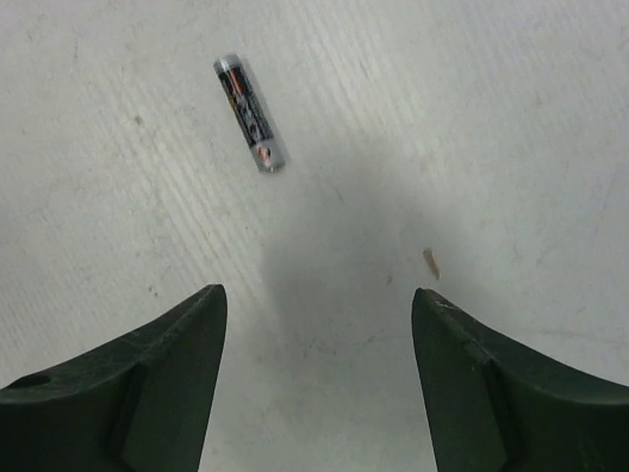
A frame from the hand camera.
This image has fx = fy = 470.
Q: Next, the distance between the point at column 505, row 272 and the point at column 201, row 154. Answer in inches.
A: 4.8 inches
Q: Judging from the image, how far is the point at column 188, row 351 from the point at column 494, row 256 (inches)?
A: 4.6 inches
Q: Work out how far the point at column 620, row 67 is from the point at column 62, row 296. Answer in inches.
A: 9.0 inches
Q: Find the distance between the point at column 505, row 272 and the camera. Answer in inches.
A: 6.9 inches
